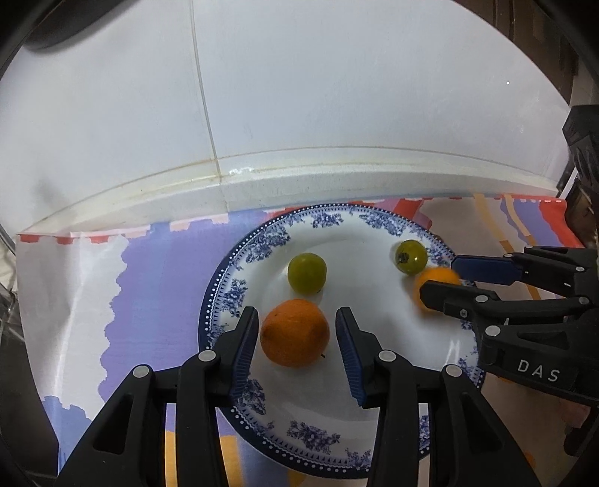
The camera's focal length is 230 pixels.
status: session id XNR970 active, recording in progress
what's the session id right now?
the session id is XNR970.

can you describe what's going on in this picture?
a patterned plate with some round orange and green fruits sits on a colourful covering, with a shiny white wall behind it. two dark gripper fingers reach in from the bottom, on either side of one of the orange fruits.

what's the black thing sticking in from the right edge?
it looks like another gripper, with the letters das on it.

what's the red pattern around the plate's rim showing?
the pattern isn't red, it's blue flowers

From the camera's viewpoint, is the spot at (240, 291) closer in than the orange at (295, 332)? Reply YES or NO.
NO

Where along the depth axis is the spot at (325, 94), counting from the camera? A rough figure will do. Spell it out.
fifteen centimetres

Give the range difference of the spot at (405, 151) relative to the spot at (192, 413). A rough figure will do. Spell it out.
sixteen centimetres

